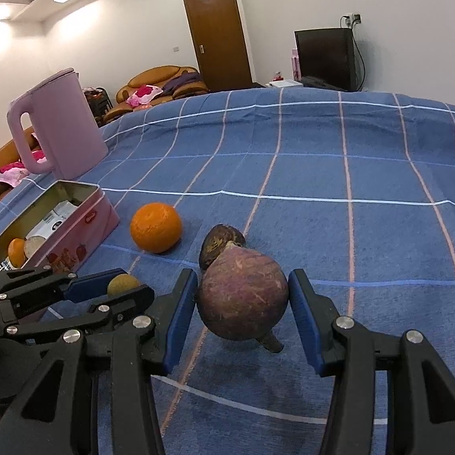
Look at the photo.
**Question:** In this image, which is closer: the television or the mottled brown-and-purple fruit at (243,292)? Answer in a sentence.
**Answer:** The mottled brown-and-purple fruit is closest.

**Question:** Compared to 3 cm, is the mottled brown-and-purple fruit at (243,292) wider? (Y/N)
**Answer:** Y

